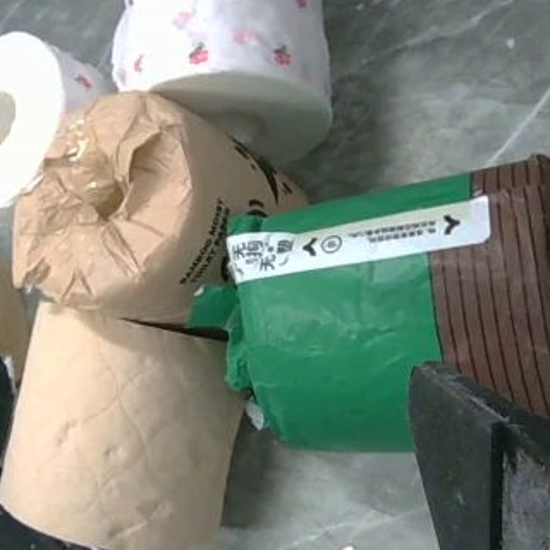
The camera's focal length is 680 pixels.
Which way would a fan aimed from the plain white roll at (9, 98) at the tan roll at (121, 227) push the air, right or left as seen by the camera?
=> right
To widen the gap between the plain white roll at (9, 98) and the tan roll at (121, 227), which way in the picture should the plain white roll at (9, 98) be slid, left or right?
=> left
